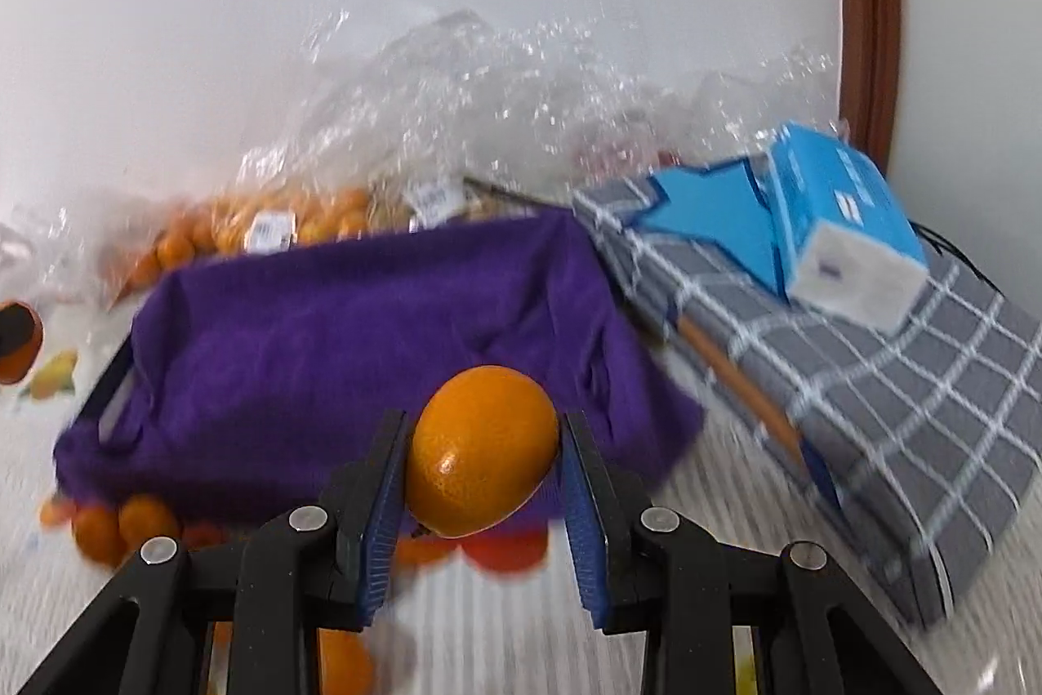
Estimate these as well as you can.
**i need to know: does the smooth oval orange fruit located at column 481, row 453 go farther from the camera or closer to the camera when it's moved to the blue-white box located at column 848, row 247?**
Farther

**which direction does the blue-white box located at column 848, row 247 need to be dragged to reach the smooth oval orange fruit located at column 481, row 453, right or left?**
Left

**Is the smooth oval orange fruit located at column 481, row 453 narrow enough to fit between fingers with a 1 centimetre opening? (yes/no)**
No

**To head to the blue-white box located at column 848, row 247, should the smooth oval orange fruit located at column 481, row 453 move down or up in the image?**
Up

